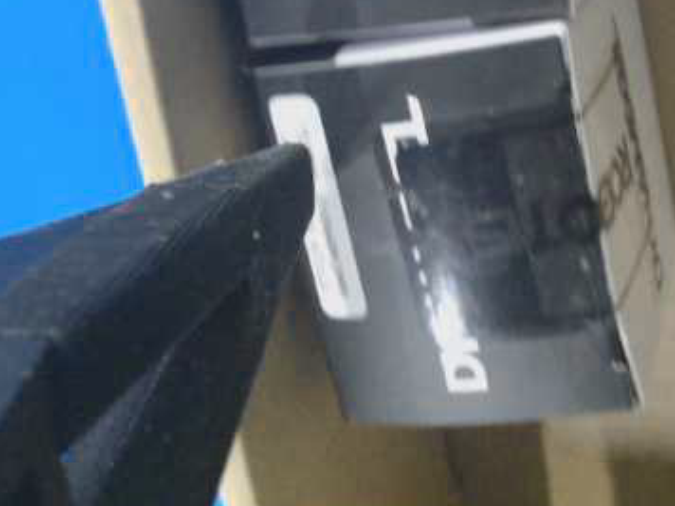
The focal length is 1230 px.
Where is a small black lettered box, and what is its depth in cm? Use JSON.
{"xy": [493, 228], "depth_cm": 17.6}
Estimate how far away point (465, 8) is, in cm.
16.8
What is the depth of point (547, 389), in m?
0.183
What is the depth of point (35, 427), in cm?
8.9
